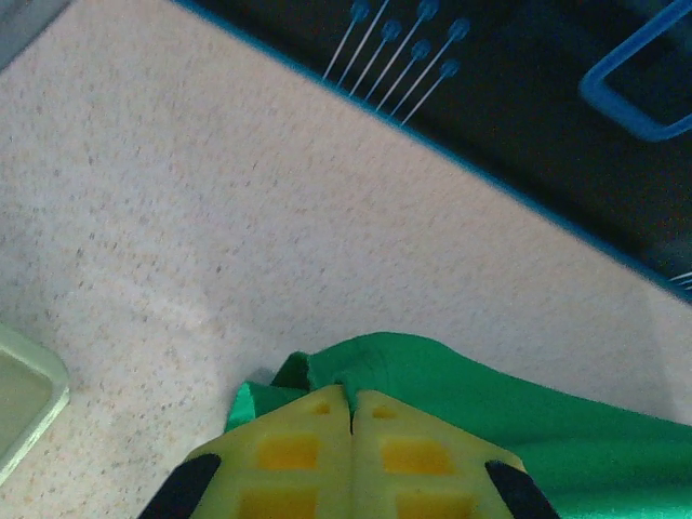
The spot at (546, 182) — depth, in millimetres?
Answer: 550
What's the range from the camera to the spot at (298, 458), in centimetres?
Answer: 7.1
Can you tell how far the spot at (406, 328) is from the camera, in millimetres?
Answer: 415
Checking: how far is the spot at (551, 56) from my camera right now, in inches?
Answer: 16.0
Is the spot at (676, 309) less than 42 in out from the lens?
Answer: yes
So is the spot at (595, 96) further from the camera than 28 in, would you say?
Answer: no
